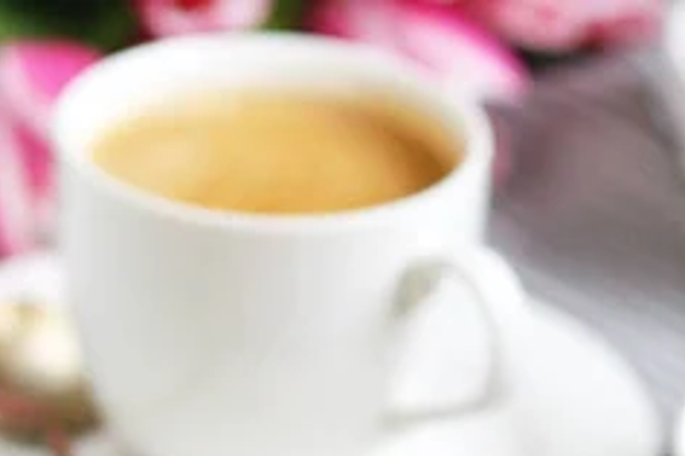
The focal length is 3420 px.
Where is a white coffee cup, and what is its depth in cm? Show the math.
Position in the image: (265, 288)
Endpoints: (103, 62), (387, 434)
Span in pixels = sqrt((387 - 103)^2 + (434 - 62)^2) = 468 px
Real span: about 8.5 cm
Depth = focal length * real span / span in pixels = 3420 * 8.5 / 468 = 62.1 cm
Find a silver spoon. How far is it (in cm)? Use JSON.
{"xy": [50, 416], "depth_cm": 65.7}
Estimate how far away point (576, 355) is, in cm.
69.3
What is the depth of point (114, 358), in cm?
62.9
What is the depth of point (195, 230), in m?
0.604
